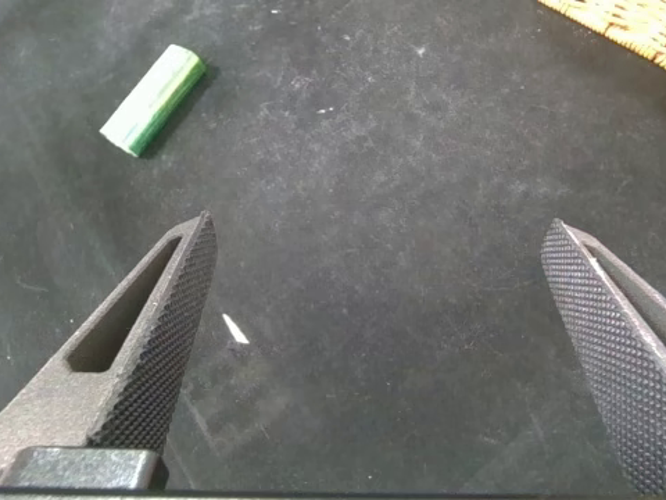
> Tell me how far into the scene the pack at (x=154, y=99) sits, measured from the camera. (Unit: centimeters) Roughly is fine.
The pack at (x=154, y=99) sits about 31 centimeters away.
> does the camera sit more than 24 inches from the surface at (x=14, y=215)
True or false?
False.
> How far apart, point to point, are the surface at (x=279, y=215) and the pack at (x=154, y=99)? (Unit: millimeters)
Roughly 126 millimeters in a straight line.
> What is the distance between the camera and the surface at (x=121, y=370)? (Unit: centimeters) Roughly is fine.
Depth: 8 centimeters.
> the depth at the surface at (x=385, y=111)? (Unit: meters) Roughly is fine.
Roughly 0.28 meters from the viewpoint.
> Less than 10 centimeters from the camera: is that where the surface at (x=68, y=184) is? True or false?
False.
